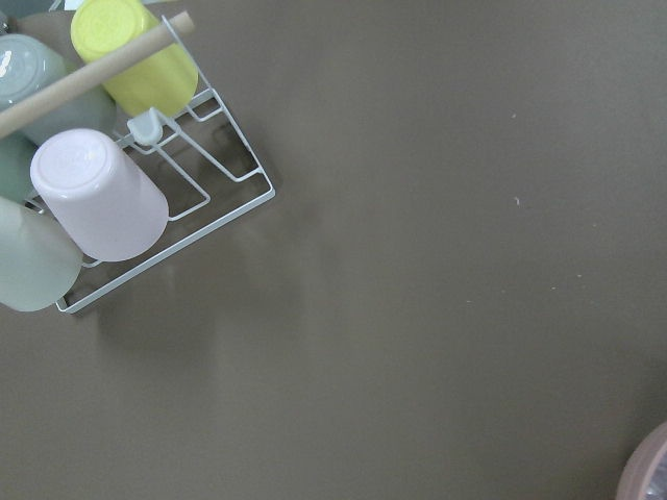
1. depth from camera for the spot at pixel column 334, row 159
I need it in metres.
About 0.437 metres from the camera.
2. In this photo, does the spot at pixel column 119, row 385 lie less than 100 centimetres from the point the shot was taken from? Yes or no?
yes
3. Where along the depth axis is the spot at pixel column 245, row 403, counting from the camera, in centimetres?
Its depth is about 39.7 centimetres.
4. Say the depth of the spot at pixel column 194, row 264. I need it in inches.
Maybe 16.8 inches.
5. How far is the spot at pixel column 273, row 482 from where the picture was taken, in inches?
The camera is 15.0 inches from the spot at pixel column 273, row 482.
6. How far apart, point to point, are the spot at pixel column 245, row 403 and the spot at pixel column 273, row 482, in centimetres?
roughly 6.5 centimetres
